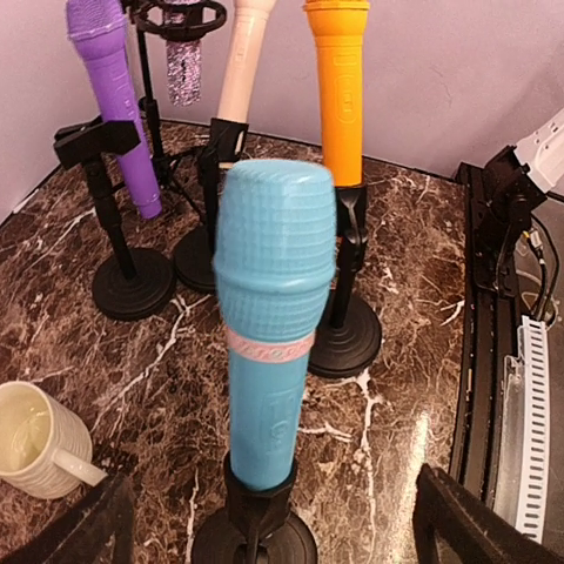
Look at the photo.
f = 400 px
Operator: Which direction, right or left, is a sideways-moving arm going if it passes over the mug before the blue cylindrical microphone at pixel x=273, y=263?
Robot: Right
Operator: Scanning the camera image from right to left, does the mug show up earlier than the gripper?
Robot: No
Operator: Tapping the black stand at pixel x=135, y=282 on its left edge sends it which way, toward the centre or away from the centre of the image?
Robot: Toward the centre
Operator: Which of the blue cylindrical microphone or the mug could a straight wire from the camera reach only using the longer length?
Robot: The mug
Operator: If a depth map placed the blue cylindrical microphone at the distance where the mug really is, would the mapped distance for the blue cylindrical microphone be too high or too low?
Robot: Too high
